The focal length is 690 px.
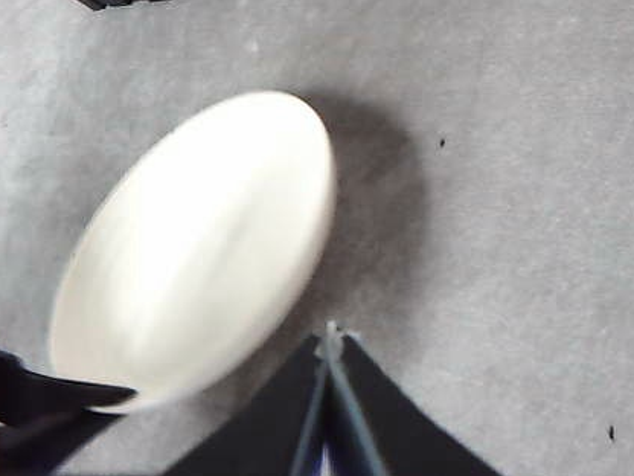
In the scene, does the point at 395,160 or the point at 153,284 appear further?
the point at 153,284

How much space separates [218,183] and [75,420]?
15.1 cm

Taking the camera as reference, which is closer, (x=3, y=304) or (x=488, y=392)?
(x=488, y=392)

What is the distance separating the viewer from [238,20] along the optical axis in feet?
1.608

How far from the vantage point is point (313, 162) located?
0.347 m

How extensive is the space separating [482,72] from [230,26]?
207mm

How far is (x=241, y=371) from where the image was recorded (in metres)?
0.409

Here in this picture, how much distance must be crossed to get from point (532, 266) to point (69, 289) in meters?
0.265

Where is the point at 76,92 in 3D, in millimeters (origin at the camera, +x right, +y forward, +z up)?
(-201, 580, 122)

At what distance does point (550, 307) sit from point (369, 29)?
0.672 ft

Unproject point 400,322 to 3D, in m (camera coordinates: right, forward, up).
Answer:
(0.043, 0.359, -0.044)

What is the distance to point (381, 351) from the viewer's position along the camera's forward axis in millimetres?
361

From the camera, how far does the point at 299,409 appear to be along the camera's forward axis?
0.319 feet

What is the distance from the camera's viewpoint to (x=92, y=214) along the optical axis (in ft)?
1.729

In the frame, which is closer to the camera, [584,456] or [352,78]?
[584,456]

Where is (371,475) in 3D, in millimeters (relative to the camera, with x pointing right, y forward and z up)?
(7, 86, -29)

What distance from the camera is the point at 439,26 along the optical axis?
391 mm

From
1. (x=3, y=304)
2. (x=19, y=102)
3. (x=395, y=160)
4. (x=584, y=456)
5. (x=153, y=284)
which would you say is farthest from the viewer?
(x=19, y=102)

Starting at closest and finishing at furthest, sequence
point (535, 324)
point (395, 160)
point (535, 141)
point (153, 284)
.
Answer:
point (535, 324) → point (535, 141) → point (395, 160) → point (153, 284)

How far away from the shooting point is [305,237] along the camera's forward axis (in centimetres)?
33.0

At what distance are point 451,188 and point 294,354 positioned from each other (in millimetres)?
259

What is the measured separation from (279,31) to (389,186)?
0.503 ft

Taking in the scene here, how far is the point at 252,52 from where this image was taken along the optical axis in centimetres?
47.4
